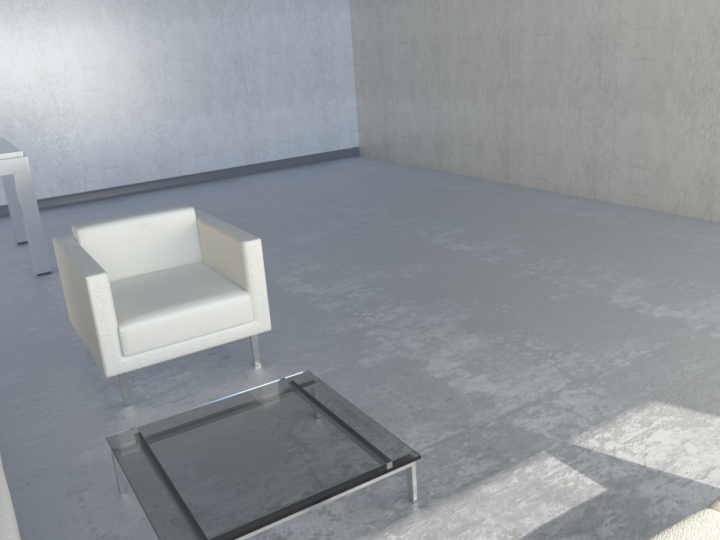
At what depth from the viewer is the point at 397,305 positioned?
3.79 metres

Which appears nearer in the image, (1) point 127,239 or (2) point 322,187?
(1) point 127,239

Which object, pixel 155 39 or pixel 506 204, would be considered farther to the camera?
pixel 155 39

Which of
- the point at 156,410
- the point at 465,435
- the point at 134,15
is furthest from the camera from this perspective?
the point at 134,15

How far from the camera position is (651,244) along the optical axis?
4503mm

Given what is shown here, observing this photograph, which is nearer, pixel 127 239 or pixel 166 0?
pixel 127 239

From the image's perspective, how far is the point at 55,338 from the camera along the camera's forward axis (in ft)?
12.1

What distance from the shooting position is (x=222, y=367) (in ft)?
10.5

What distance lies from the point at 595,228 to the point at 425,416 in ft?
9.14

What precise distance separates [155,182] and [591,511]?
20.6 ft

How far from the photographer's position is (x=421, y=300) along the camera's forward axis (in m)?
3.85

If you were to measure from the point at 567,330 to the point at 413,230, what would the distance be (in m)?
2.05

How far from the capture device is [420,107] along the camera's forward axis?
7436 millimetres

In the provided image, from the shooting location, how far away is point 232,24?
7.47 metres

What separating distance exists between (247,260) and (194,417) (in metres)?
0.84

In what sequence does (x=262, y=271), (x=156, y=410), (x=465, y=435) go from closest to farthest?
(x=465, y=435) < (x=156, y=410) < (x=262, y=271)

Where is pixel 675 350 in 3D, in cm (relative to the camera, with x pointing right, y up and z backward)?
(138, -35, -307)

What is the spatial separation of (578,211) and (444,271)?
1.70m

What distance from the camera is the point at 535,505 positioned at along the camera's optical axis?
2139 millimetres

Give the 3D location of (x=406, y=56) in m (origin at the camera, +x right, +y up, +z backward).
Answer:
(0.49, 2.28, -7.45)

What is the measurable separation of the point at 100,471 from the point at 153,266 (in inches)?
47.4

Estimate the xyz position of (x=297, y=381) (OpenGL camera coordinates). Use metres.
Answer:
(-0.24, -0.42, -2.62)

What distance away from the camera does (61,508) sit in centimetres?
228
